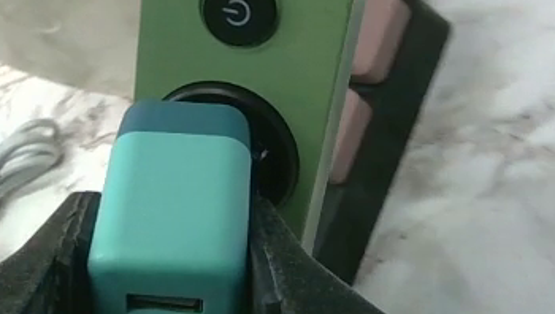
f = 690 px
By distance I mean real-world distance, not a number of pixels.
the spot at (179,56) / the spot at (199,122) distance	1.8 cm
the spot at (157,21) vs the spot at (230,264) farther	the spot at (157,21)
the spot at (546,168) depth from viewpoint	29.2 cm
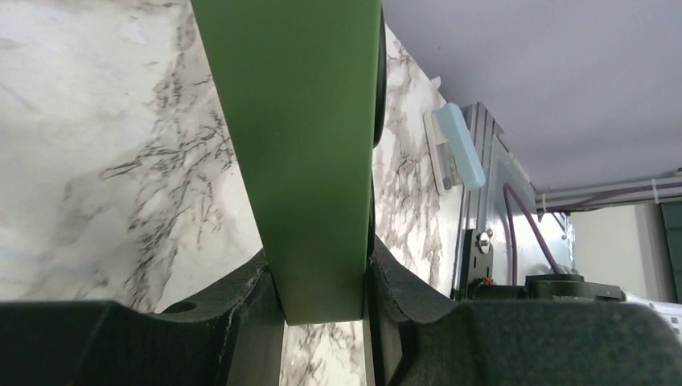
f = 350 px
the spot at (264,198) / the spot at (389,209) distance	26.4 cm
the spot at (389,209) vs the spot at (571,257) farther	the spot at (571,257)
the spot at (151,26) depth from viewpoint	20.5 cm
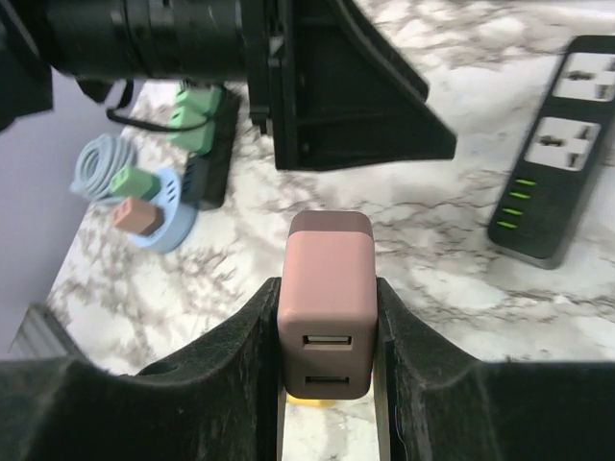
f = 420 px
the spot at (537,206) / the spot at (239,357) distance	24.4 cm
the spot at (608,285) vs the spot at (239,357) farther	the spot at (608,285)
the spot at (533,380) depth from viewpoint	3.1 cm
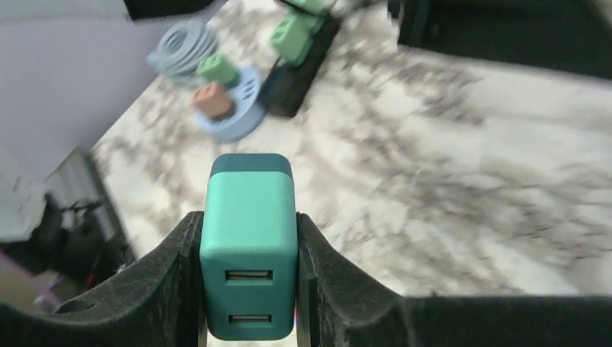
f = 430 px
the spot at (529,84) / the spot at (64,105) distance	72.1 cm
the spot at (249,332) vs the spot at (373,307) farther	the spot at (249,332)
the spot at (117,319) depth from viewpoint	5.9 cm
